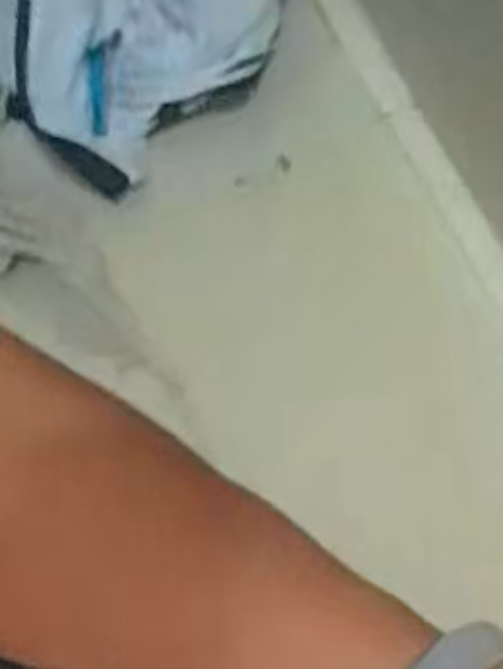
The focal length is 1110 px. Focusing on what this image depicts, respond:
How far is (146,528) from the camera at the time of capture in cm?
26.8

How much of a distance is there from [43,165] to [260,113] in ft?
0.484

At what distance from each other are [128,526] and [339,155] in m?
0.550

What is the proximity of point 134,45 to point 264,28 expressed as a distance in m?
0.093

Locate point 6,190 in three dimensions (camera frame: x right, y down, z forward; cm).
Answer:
(-15.9, -9.1, 77.4)

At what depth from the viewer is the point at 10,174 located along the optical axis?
2.553 ft

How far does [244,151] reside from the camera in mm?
787

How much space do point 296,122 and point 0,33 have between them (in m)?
0.229

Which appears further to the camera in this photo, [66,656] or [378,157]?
[378,157]

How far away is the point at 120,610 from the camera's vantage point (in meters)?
0.268

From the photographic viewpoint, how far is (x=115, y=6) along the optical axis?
0.810 meters

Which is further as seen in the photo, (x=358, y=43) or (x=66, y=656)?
(x=358, y=43)

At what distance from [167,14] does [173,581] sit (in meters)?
0.584

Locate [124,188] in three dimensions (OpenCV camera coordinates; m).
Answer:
(-0.082, -0.093, 0.769)

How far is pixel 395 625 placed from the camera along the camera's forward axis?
0.251m

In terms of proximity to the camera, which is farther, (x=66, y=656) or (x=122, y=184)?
(x=122, y=184)

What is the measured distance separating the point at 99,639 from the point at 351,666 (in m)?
0.067

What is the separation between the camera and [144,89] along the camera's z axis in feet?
2.594

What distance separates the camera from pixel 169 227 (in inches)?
29.72

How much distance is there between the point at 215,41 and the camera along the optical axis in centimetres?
76.8

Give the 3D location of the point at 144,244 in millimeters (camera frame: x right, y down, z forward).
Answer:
(-69, -56, 753)
